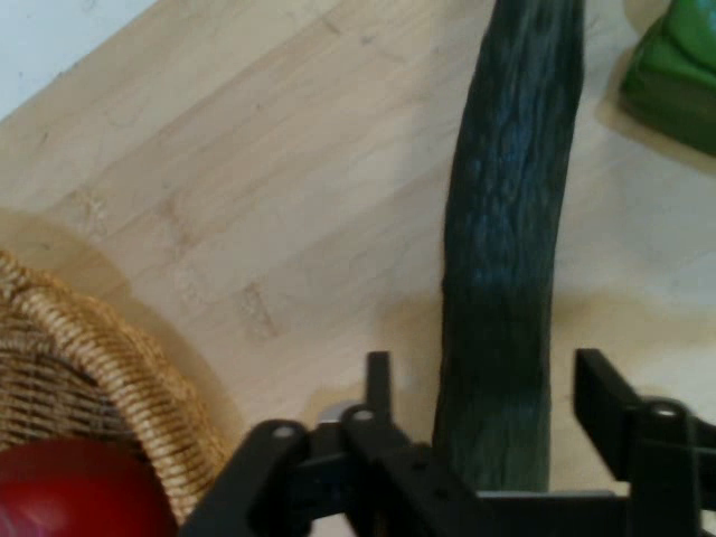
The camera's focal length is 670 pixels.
<question>Which one is closer up, the spot at pixel (623, 69) or the spot at pixel (44, 223)?</question>
<answer>the spot at pixel (623, 69)</answer>
<question>Which one is closer up, the spot at pixel (270, 67) or the spot at pixel (35, 468)?</question>
<answer>the spot at pixel (35, 468)</answer>
<question>Which one is closer up, the spot at pixel (328, 484) or the spot at pixel (281, 97)?</question>
<answer>the spot at pixel (328, 484)</answer>
<question>Please estimate how far the spot at pixel (281, 97) lies from the spot at pixel (623, 69). [metres]</question>
<answer>0.126 meters</answer>
